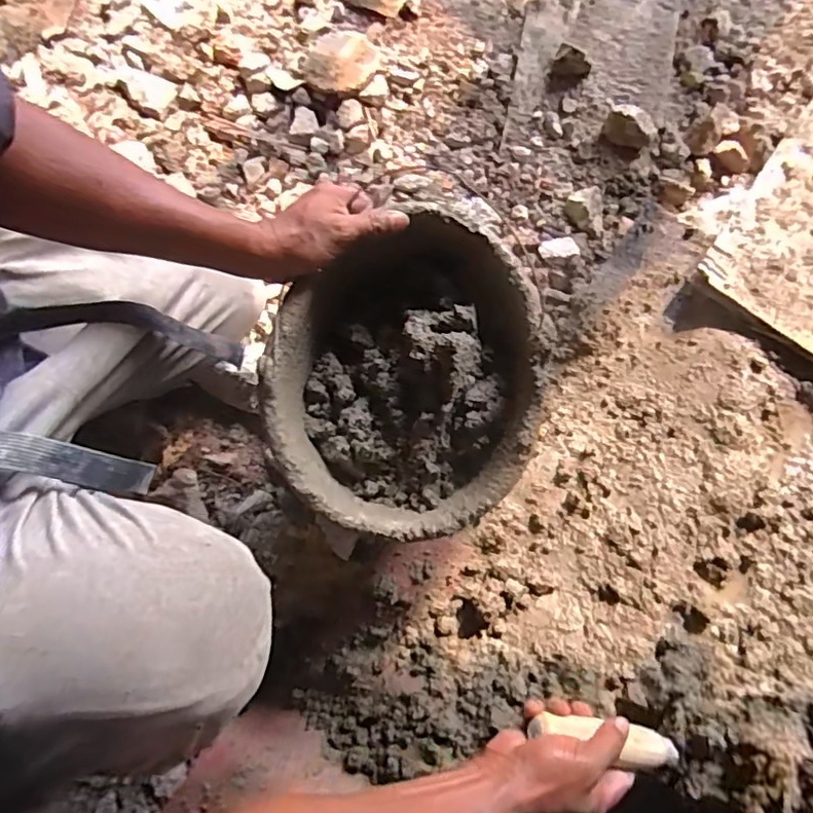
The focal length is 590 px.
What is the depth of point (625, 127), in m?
0.767
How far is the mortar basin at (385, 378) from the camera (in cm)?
56.0
